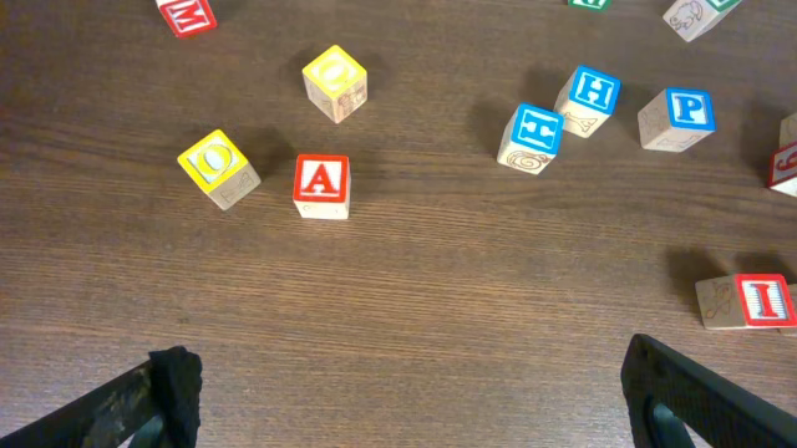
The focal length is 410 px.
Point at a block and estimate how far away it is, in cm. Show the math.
Pixel: (214, 162)
Edge pixels: (197, 143), (243, 197)
Size in pixels = sqrt((243 - 197)**2 + (197 - 143)**2) = 71 px
Real size ~ 4.2 cm
Depth = focal length * real size / size in pixels = 410 * 4.2 / 71 = 24.3 cm
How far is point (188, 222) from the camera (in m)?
0.255
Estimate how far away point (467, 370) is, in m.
0.238
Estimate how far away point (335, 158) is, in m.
0.239
